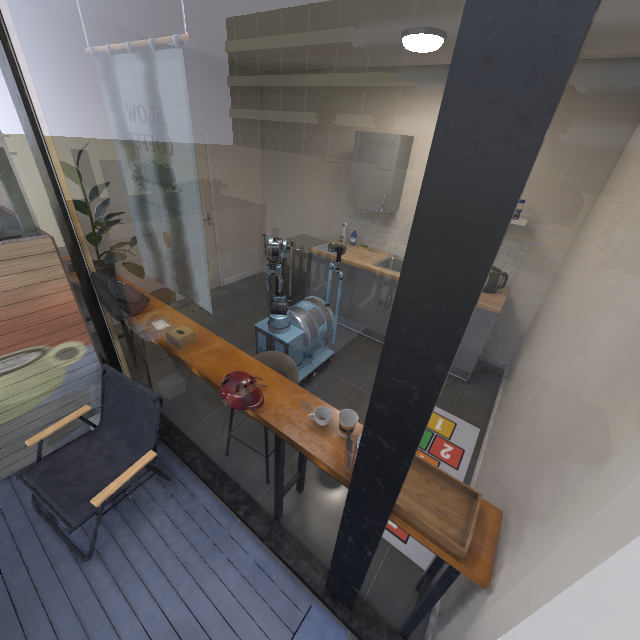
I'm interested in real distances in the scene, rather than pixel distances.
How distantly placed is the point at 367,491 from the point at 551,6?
3.851 ft

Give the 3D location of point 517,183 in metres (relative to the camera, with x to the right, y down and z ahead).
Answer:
(0.308, -0.213, 0.464)

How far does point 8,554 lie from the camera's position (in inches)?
63.27

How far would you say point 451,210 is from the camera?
20.98 inches

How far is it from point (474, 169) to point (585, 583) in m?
0.789

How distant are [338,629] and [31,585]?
1.567 metres

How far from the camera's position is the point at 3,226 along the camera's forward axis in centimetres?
176.5

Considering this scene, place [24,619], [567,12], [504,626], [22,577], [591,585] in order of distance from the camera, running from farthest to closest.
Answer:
[22,577] → [24,619] → [504,626] → [591,585] → [567,12]

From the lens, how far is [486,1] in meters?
0.409

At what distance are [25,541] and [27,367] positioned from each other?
38.14 inches

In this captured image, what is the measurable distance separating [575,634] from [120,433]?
7.554 ft

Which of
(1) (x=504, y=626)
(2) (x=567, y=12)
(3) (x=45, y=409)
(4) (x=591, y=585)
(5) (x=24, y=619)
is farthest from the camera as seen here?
(3) (x=45, y=409)

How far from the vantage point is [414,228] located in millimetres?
584

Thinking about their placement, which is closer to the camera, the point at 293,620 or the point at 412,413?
the point at 412,413

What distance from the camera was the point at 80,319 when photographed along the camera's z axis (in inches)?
76.37

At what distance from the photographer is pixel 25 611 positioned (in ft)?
4.693

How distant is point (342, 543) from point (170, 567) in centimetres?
105.5

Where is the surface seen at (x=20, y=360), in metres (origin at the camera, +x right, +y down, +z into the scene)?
(-1.777, 0.240, 1.765)

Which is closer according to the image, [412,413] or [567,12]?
[567,12]

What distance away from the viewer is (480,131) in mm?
467

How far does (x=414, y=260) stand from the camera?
1.995 ft

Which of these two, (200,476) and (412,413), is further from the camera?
(200,476)

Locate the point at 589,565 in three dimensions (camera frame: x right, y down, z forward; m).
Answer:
(0.504, 0.459, 0.556)
